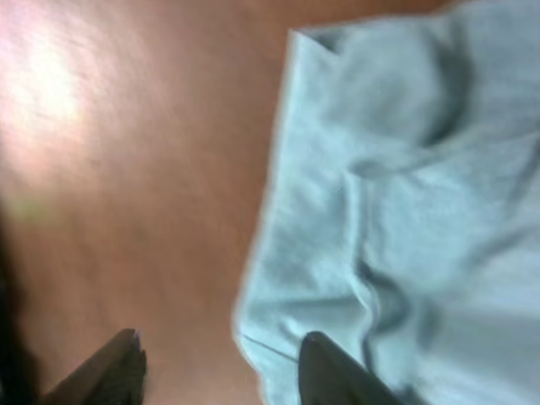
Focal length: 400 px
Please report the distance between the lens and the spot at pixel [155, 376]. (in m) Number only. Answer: 0.21
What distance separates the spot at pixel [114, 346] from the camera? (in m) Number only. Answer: 0.08
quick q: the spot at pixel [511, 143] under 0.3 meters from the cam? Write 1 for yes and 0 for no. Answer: 1
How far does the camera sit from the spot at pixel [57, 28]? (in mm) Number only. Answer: 229
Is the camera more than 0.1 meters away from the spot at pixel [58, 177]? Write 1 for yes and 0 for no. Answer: 1
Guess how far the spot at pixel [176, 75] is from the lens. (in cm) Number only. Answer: 22
